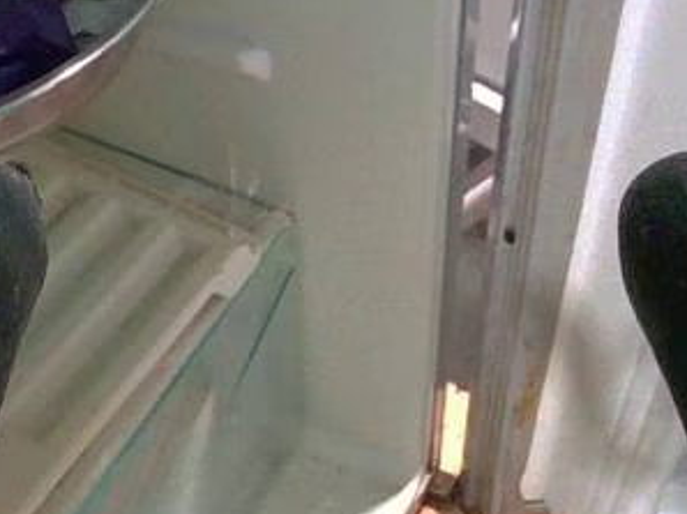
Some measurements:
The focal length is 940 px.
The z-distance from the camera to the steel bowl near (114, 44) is 0.253m.
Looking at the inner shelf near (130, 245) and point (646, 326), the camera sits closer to point (646, 326).
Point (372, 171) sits 0.449m from the camera.
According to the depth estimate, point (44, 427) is 0.391m from the camera.
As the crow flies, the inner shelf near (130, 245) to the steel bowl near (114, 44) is 0.216m.
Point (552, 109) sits 0.379m from the camera.
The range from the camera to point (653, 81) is 0.340m.
